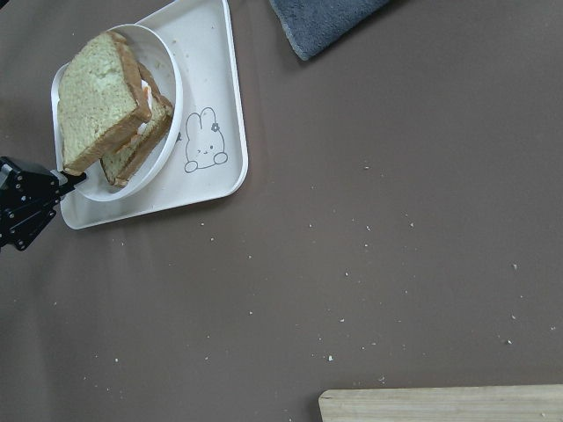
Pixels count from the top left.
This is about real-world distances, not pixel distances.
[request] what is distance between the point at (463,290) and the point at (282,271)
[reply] 15.6 cm
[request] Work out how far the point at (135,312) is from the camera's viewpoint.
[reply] 48.5 cm
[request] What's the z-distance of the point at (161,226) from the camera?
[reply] 46.3 cm
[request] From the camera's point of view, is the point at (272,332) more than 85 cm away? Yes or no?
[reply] No
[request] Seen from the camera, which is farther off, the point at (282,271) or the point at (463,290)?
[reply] The point at (282,271)
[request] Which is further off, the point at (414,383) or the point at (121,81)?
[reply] The point at (121,81)
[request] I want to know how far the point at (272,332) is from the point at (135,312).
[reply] 19.3 cm
